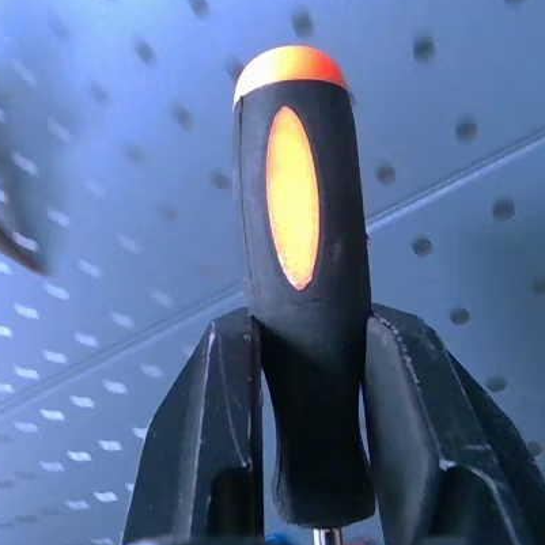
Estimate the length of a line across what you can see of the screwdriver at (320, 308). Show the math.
Actual size ≈ 2.0 cm
Endpoints: (252, 314), (370, 304)
Size in the image = √((370 − 252)² + (314 − 304)²) = 118 px
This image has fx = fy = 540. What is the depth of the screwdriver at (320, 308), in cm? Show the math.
Depth = focal length × actual size / size in the image = 540 × 2.0 / 118 = 9.2 cm
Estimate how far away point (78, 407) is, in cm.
24.7
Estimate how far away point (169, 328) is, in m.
0.21
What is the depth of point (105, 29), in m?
0.17
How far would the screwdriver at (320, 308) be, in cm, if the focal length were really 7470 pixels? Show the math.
Depth = focal length × actual size / size in the image = 7470 × 2.0 / 118 = 126.6 cm
